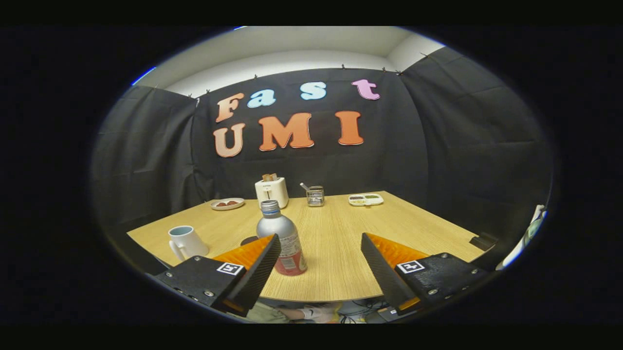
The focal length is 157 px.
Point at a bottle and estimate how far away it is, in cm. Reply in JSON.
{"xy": [283, 238], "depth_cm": 21.9}
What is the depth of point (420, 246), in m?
0.273
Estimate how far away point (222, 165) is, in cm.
99.7
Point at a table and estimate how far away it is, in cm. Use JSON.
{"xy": [340, 252], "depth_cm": 32.7}
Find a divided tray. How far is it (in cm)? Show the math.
Position in the image: (365, 199)
Edges: (347, 200), (383, 200)
Span in pixels = 383 - 347 = 36 px
True span: about 16.6 cm
Depth = focal length * true span / span in pixels = 157 * 16.6 / 36 = 72.4 cm
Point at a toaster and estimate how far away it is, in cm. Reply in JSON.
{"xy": [271, 191], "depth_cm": 73.2}
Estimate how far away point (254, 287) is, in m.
0.067
